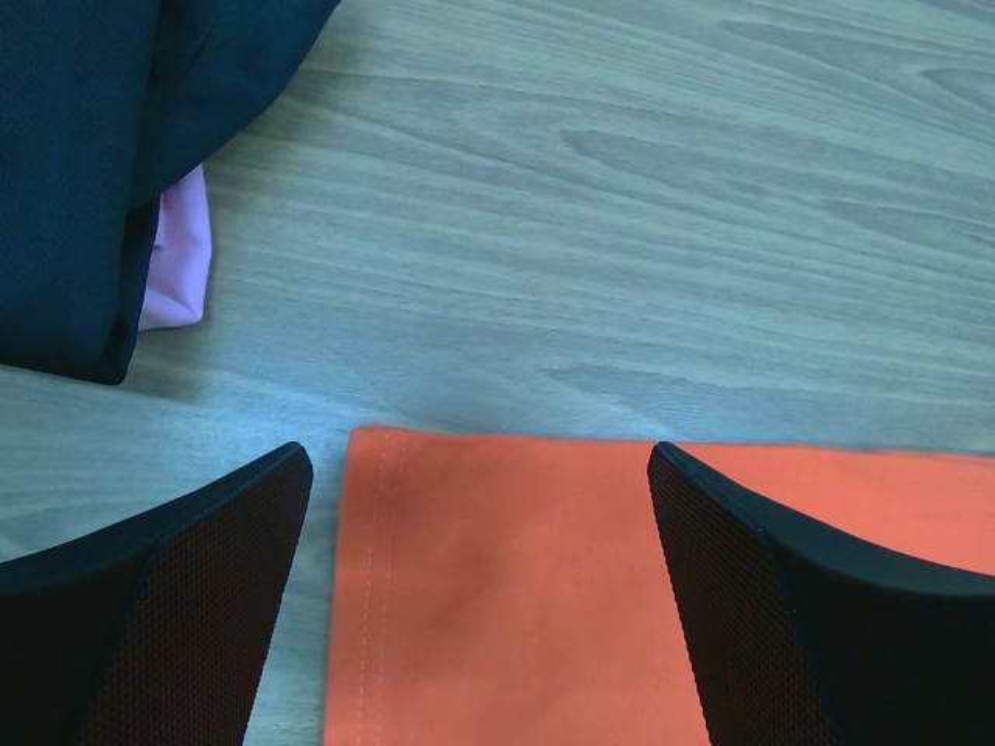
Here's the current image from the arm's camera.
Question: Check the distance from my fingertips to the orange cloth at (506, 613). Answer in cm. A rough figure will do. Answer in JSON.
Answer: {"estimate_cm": 9}

